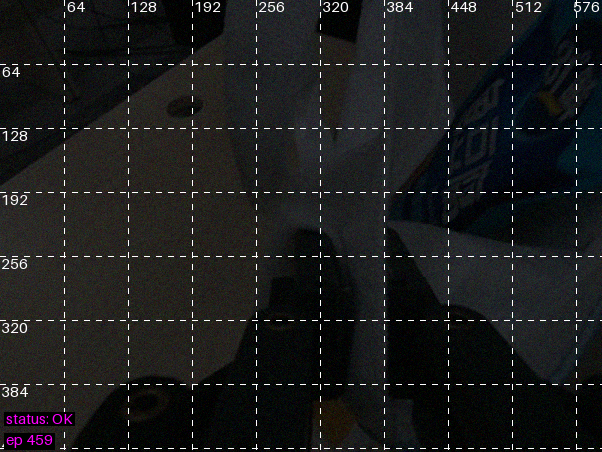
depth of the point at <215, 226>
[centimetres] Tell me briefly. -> About 42.5 centimeters.
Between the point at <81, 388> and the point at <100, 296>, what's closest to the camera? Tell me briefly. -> The point at <81, 388> is nearer the lens.
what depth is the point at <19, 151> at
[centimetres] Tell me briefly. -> It's about 170.3 centimeters away.
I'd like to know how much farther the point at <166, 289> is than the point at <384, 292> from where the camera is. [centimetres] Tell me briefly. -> The point at <166, 289> is 30.4 centimeters farther back.
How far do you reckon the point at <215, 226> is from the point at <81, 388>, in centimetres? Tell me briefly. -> About 18.3 centimeters.
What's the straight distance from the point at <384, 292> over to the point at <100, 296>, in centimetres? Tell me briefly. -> It comes to 36.6 centimeters.
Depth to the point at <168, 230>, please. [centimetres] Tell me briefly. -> Looks like 42.4 centimeters.
